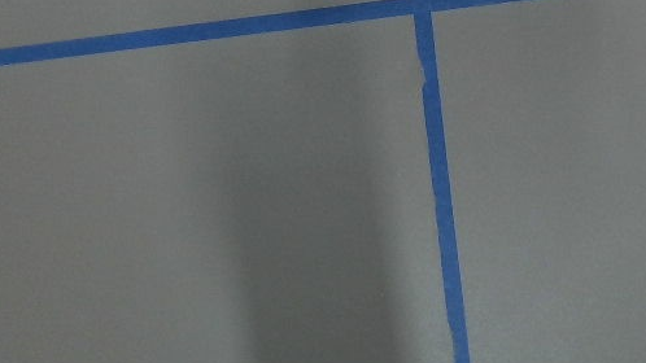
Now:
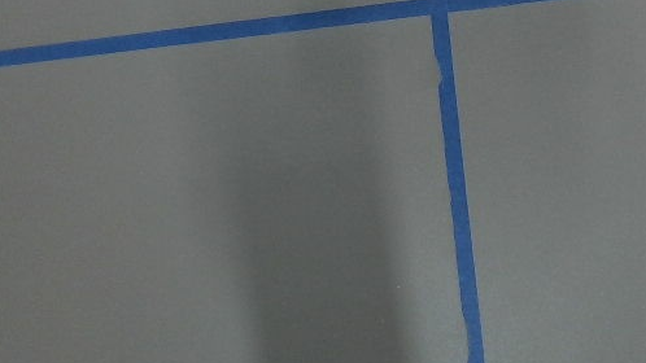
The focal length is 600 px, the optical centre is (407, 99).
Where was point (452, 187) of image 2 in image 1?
[436, 192]
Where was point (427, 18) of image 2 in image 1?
[409, 18]
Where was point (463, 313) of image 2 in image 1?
[449, 321]
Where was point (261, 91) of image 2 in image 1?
[239, 94]
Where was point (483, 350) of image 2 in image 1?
[469, 359]
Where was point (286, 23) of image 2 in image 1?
[264, 24]
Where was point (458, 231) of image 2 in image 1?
[443, 237]
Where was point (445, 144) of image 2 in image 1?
[429, 148]
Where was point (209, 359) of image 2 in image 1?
out of view
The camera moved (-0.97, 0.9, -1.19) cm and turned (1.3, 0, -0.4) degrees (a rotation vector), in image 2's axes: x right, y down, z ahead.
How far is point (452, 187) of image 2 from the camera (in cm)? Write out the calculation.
In image 1: (436, 192)
Lens distortion: small
Corrected for the turn = (436, 192) rotated by (-1.3, 0, 0.4) degrees = (435, 206)
Shift in y = 206 − 187 = 19 px
Pixels from centre = 206 − 99 = 107 px
Depth = (focal length × move down − pixels from centre × move ahead) ÷ shift = (600 × 0.9 − 107 × (-1.19)) ÷ 19 = (540 − (-127.33)) ÷ 19 = 667.33 ÷ 19 = 35.1 cm
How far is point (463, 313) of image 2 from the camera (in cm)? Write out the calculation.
In image 1: (449, 321)
Lens distortion: small
Corrected for the turn = (449, 321) rotated by (-1.3, 0, 0.4) degrees = (448, 337)
Shift in y = 337 − 313 = 24 px
Pixels from centre = 337 − 99 = 238 px
Depth = (focal length × move down − pixels from centre × move ahead) ÷ shift = (600 × 0.9 − 238 × (-1.19)) ÷ 24 = (540 − (-283.22)) ÷ 24 = 823.22 ÷ 24 = 34.3 cm
